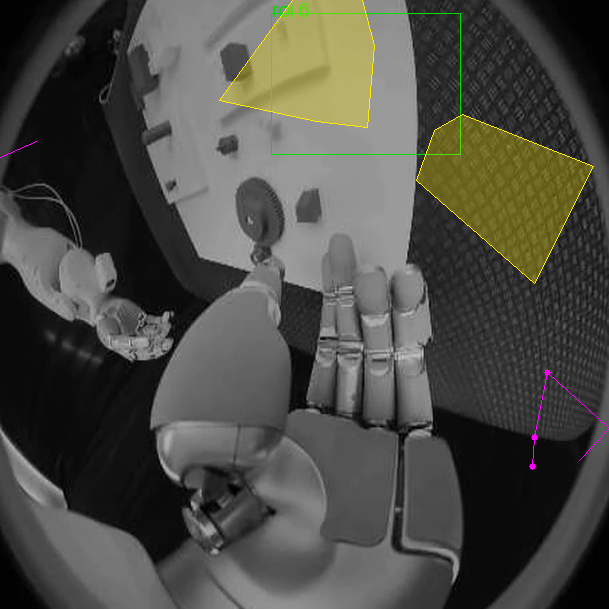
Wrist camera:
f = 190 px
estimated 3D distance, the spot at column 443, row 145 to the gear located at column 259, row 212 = 0.153 m.
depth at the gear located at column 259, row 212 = 0.159 m.
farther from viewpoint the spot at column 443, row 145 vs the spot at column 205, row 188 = The spot at column 205, row 188.
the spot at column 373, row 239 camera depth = 0.137 m.
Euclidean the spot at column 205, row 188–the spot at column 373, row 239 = 0.212 m.
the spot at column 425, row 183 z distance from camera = 0.094 m.
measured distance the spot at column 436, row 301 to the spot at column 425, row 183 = 0.082 m.
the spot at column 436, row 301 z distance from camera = 0.134 m.
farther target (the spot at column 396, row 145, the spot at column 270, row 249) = The spot at column 270, row 249.
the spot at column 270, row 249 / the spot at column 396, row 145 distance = 0.153 m.
